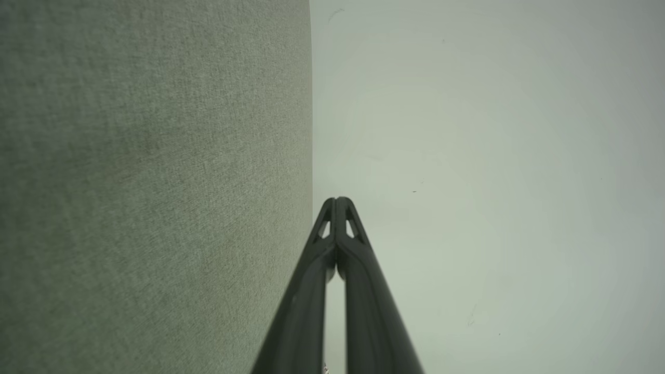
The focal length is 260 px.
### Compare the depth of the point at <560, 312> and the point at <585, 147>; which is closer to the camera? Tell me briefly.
It looks like the point at <585, 147> is nearer.

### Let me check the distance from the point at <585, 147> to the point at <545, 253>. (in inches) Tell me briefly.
Around 8.8 inches, point to point.

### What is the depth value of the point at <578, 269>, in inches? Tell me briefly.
Roughly 19.9 inches.

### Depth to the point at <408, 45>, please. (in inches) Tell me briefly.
The point at <408, 45> sits about 17.4 inches away.

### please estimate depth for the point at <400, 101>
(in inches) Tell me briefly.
Approximately 18.6 inches.

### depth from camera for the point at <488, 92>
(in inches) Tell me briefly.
Around 17.4 inches.

